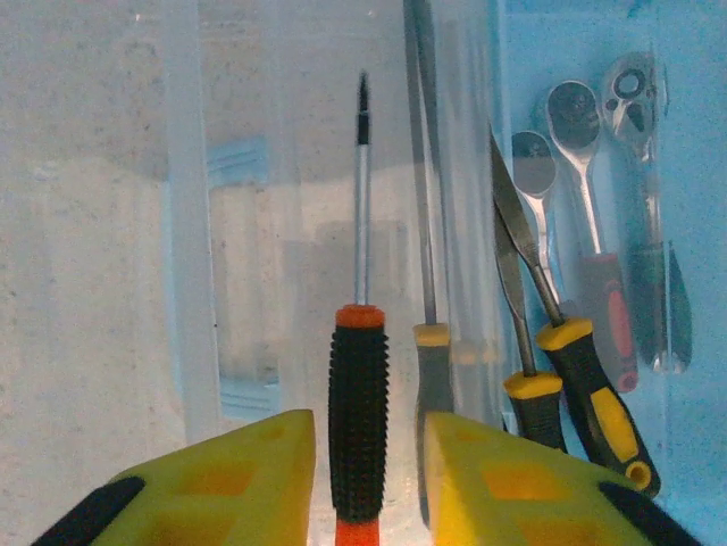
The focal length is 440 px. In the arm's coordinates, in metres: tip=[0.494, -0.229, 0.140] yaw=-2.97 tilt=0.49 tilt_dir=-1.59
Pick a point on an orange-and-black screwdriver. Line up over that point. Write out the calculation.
Orange-and-black screwdriver: at (359, 366)
Going straight down, the gripper lands at: (369, 435)
Gap right in the image ≈ -0.002 m
Gap up in the image ≈ 0.013 m
Image right, in the arm's axes = (cos(yaw), sin(yaw)) = (cos(-2.97), sin(-2.97)) = (-0.985, -0.171)
Image up, in the arm's axes = (-sin(yaw), cos(yaw)) = (0.171, -0.985)
Move = gap right × image right + gap up × image up = -0.002 × (-0.985, -0.171) + 0.013 × (0.171, -0.985) = (0.004, -0.012) m
New position = tip + move = (0.494, -0.229) + (0.004, -0.012) = (0.498, -0.241) m
Distance to move = √(0.004² + (-0.012)²) = 0.013 m
Lined up before moving (within 0.02 m)? 0.013 < 0.02, so yes
